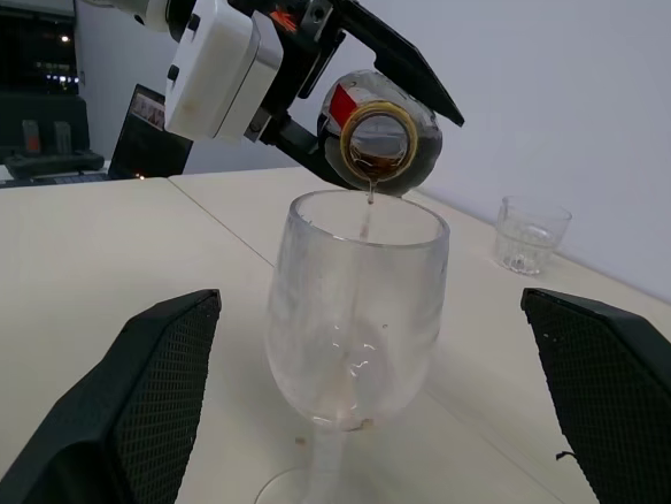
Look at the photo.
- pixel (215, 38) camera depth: 15 centimeters
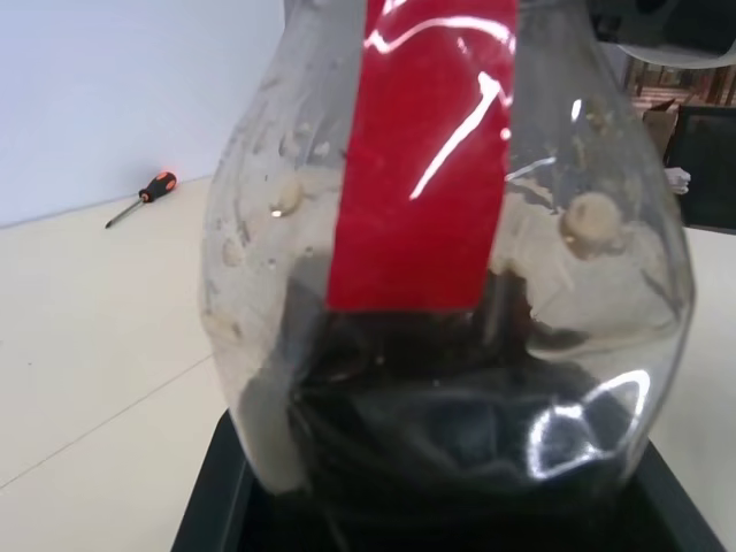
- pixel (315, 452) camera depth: 6 centimeters
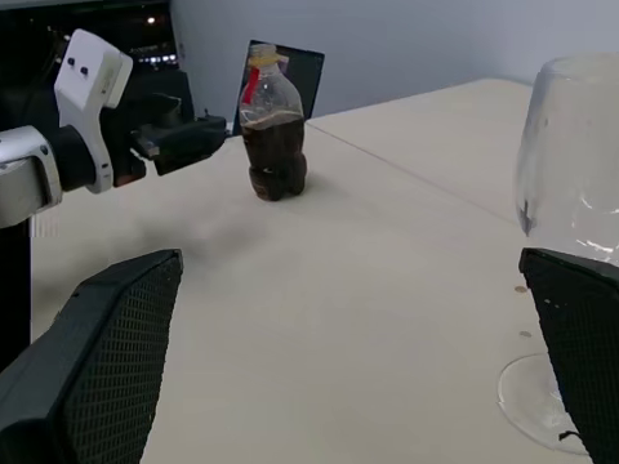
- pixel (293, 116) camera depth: 49 centimeters
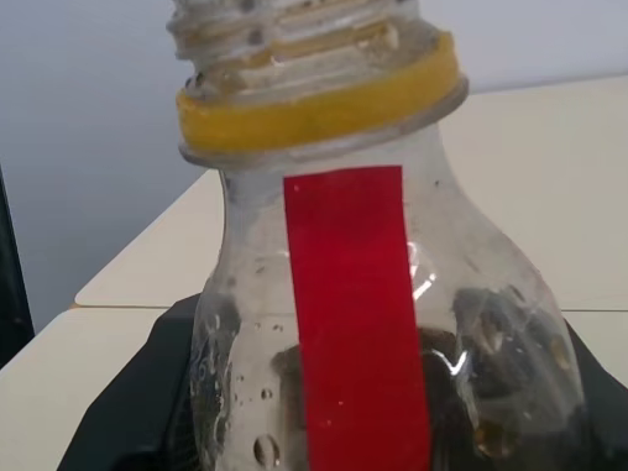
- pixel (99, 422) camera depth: 6 centimeters
